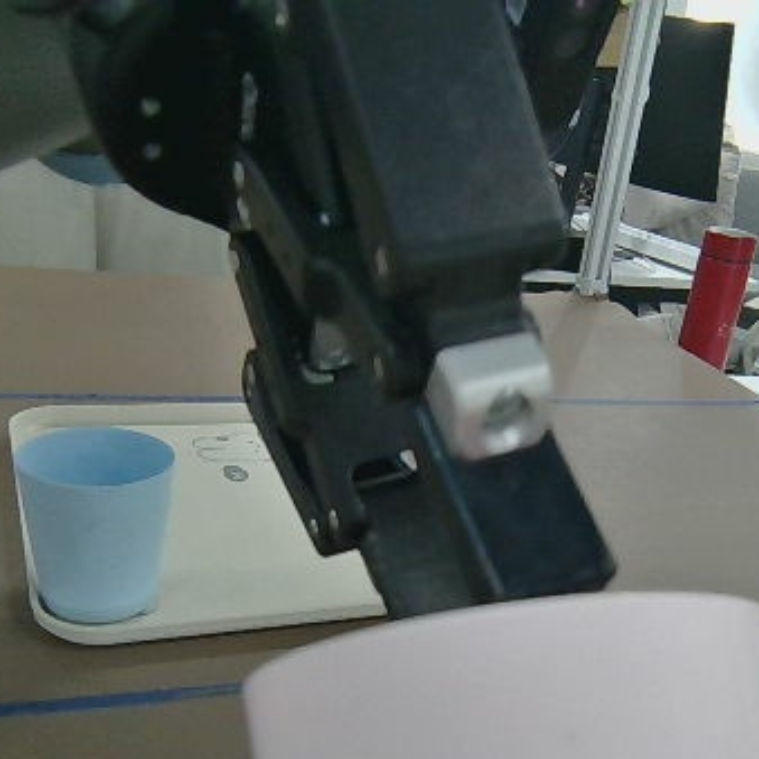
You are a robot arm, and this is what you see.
**What's the distance to the light-blue cup from the camera position?**
50.8 cm

**How long is the light-blue cup please?**
10.1 cm

**Could you tell me whether the light-blue cup would fit into a gap 4 cm wide?**
No

